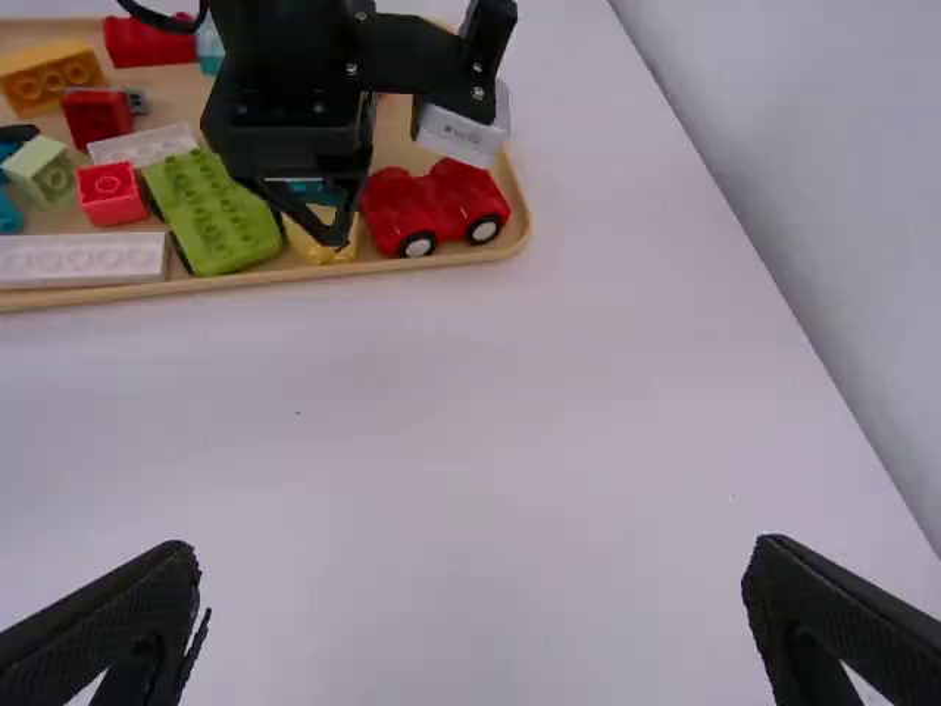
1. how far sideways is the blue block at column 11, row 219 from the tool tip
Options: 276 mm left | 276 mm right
276 mm left
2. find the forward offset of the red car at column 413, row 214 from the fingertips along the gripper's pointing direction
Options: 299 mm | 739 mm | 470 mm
299 mm
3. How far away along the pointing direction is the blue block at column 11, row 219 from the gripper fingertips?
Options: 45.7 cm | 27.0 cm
27.0 cm
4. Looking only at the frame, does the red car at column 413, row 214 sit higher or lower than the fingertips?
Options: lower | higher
higher
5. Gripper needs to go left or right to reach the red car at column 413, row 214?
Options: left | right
left
